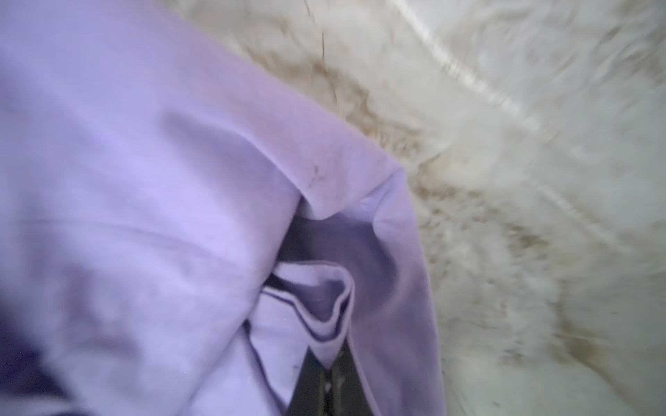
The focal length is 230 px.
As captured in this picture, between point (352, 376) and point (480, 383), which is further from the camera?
point (480, 383)

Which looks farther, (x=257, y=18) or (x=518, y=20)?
(x=257, y=18)

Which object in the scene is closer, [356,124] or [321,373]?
[321,373]

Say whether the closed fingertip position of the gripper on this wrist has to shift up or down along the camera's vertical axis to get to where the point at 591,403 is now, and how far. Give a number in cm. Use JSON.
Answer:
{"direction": "down", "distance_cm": 4.9}

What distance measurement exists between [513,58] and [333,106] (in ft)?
0.470

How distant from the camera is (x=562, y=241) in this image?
0.481 feet

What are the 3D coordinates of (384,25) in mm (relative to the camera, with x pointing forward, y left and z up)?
(206, -50, 149)

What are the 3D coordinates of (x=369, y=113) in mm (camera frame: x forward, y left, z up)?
(187, -33, 69)

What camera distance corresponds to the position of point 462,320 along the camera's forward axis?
14.3 centimetres

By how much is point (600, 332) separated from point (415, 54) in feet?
0.696

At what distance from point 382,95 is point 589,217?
15.7 centimetres

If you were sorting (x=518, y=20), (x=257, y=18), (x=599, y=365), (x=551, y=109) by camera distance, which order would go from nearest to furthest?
1. (x=599, y=365)
2. (x=551, y=109)
3. (x=518, y=20)
4. (x=257, y=18)

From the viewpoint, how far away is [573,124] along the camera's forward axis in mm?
163

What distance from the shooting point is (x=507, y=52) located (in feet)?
0.603

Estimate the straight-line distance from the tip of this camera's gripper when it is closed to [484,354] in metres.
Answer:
0.108

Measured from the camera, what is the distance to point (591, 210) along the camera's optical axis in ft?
0.488

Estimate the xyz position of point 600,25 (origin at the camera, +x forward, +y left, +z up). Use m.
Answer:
(0.179, -0.208, 0.129)

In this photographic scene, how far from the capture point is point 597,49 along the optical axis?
175mm

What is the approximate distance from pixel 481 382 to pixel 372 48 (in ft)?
0.781

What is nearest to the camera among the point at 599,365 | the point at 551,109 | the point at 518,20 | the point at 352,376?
the point at 352,376

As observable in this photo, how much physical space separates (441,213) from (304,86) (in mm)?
147

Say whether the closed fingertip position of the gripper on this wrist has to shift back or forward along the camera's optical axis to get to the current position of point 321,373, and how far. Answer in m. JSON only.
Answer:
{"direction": "back", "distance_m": 0.025}

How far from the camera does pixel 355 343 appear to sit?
110 millimetres

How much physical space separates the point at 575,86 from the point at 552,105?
0.073 feet

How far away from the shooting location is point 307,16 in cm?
22.1

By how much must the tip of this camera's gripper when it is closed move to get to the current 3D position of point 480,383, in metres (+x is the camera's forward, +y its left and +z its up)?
(0.040, -0.089, -0.046)

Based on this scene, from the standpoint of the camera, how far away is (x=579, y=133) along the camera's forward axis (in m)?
0.161
